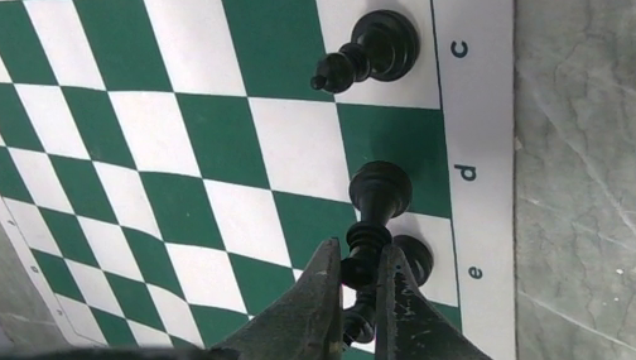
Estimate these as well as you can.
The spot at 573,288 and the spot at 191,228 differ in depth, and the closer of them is the spot at 573,288.
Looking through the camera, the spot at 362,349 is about 5.1 in away.
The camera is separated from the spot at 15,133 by 12.0 in.
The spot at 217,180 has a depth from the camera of 9.0 in.
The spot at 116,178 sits 10.7 in from the camera.
